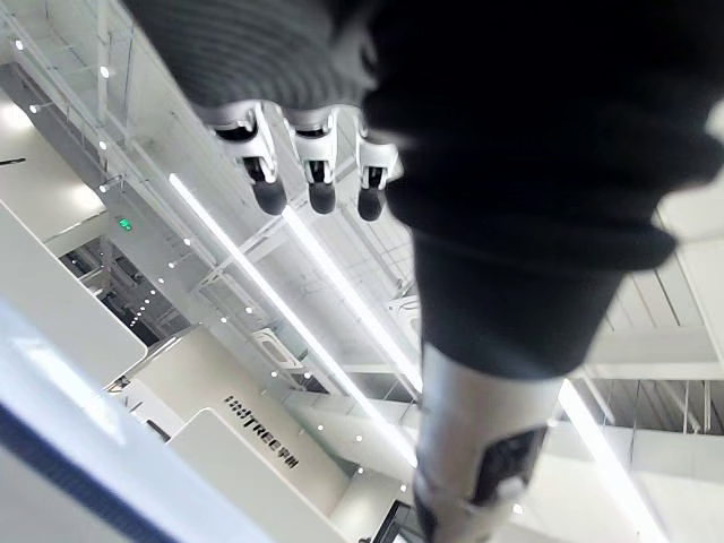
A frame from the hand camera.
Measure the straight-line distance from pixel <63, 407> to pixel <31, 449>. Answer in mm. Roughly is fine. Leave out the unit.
40

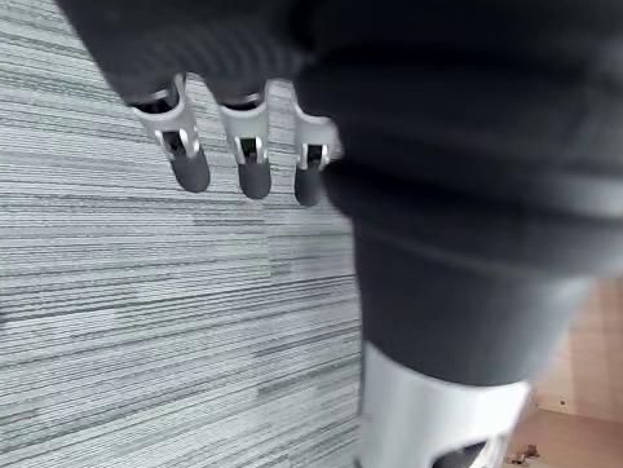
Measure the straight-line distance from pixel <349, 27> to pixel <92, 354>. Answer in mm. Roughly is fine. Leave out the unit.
600

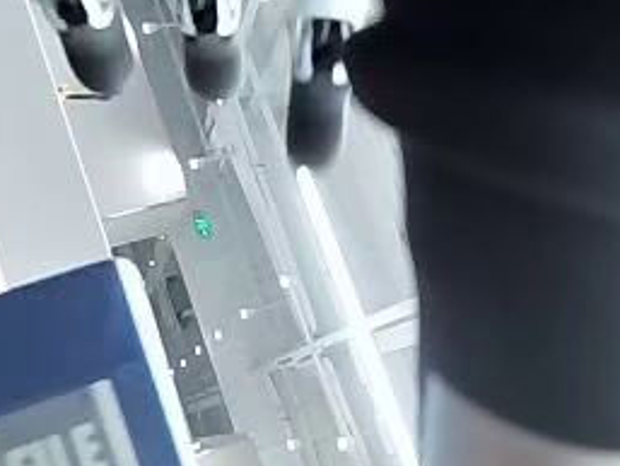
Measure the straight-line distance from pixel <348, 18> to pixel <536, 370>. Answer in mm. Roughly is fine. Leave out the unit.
108

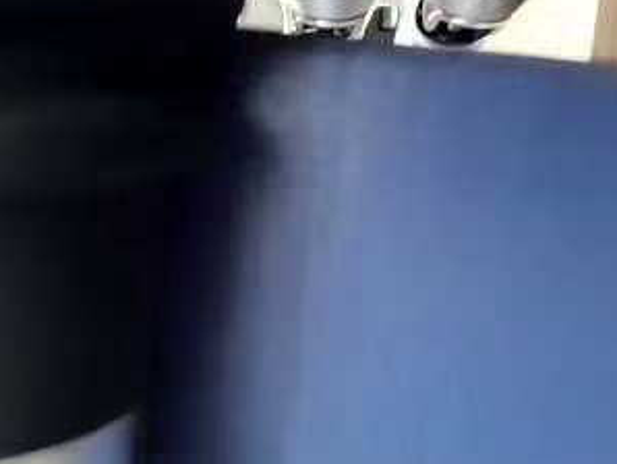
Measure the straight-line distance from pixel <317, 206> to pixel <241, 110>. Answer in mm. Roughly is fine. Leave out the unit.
22

